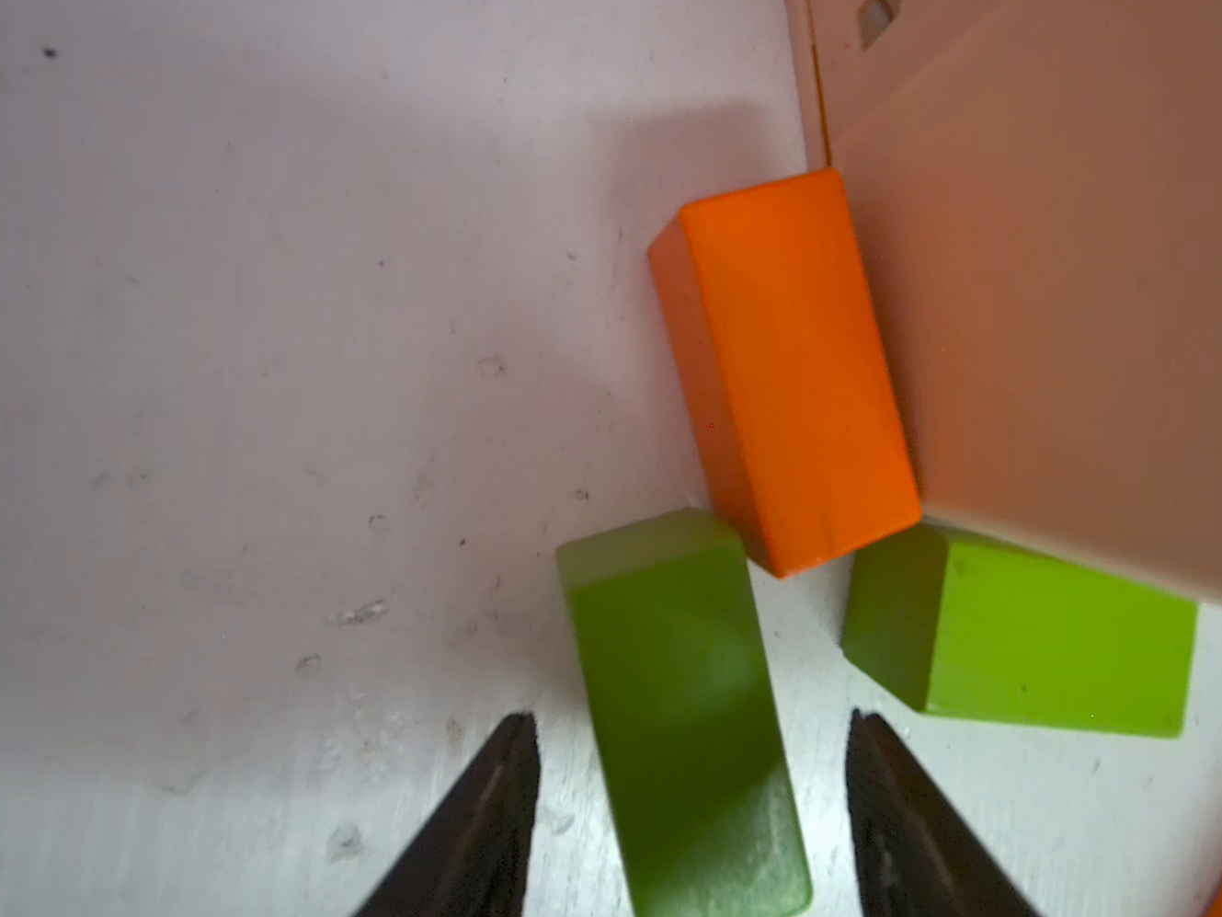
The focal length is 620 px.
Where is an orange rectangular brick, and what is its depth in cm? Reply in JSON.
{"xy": [786, 373], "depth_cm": 10.2}
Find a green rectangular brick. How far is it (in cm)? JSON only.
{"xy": [687, 813], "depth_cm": 9.9}
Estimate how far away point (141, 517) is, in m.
0.104
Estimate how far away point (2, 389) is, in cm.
9.9
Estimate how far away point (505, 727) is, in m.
0.089
